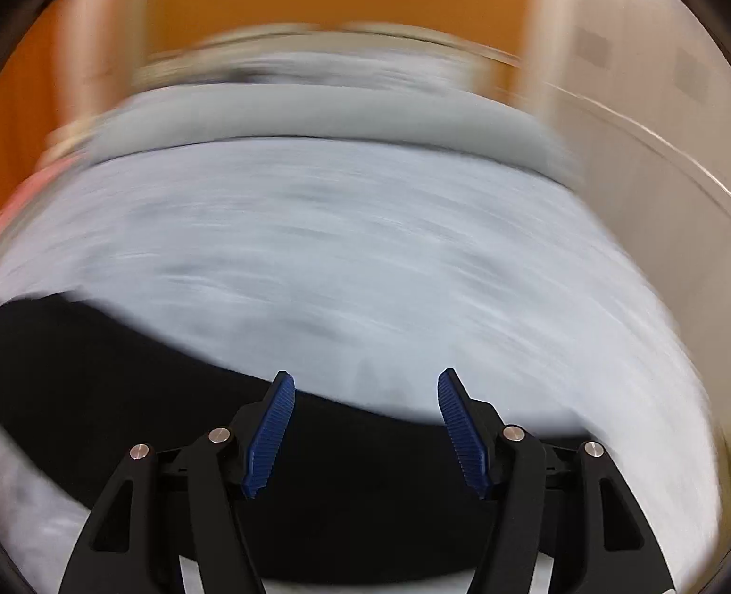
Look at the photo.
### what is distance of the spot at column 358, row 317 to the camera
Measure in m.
approx. 0.287m

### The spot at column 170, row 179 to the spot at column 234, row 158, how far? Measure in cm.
approx. 16.1cm

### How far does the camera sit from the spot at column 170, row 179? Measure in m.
approx. 0.523m

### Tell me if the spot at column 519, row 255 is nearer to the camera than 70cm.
yes

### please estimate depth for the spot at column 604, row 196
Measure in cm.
approx. 106.0cm

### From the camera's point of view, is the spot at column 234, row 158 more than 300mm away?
yes

